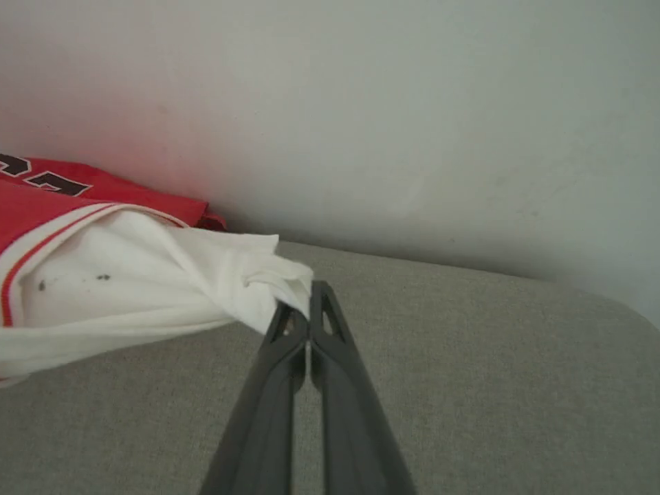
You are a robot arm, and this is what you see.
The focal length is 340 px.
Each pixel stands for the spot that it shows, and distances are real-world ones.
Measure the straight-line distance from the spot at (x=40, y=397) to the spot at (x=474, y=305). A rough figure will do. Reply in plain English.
About 12 inches apart.
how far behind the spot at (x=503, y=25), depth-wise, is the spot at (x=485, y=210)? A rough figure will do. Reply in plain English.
Close to 6 inches.
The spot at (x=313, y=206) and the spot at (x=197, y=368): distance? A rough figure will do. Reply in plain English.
About 7 inches, straight-line.
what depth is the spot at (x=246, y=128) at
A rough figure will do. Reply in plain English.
Approximately 10 inches.
